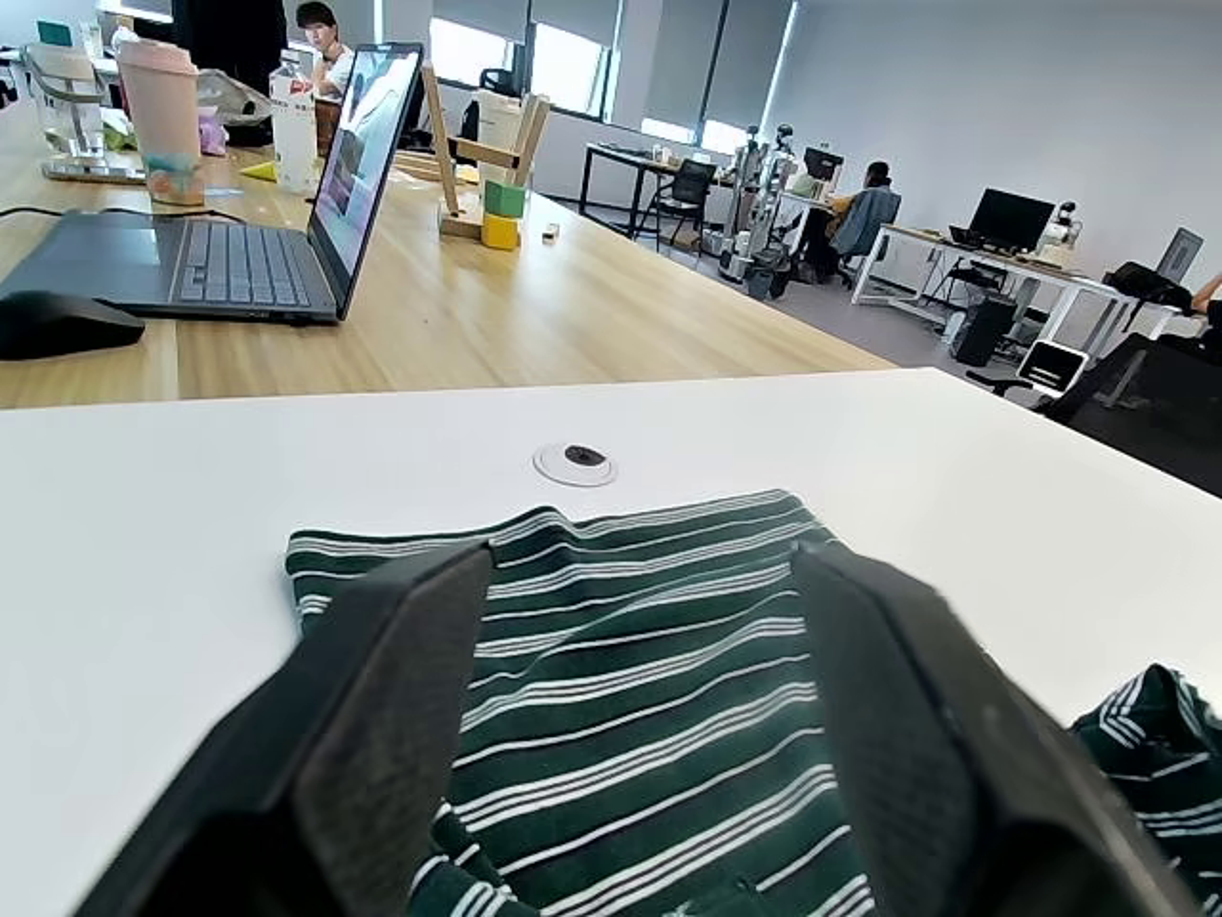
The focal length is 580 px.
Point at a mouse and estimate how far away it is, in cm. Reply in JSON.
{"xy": [41, 323], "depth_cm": 36.5}
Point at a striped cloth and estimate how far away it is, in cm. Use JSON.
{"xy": [642, 768], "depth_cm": 20.7}
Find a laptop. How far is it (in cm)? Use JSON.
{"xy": [176, 285], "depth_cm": 46.6}
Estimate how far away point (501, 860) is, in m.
0.17
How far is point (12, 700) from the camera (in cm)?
18.5
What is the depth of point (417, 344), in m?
0.49
